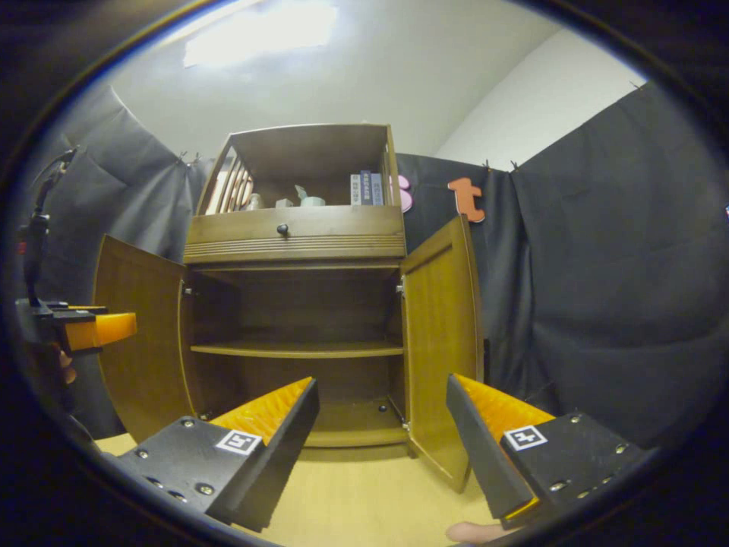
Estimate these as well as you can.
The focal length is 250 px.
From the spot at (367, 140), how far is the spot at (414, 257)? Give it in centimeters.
62.8
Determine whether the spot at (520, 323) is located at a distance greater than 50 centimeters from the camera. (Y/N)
Y.
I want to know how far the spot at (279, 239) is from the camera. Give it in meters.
0.531
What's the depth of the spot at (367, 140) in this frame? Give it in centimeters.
79.8
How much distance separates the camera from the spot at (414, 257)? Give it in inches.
19.0
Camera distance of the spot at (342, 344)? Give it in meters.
0.657
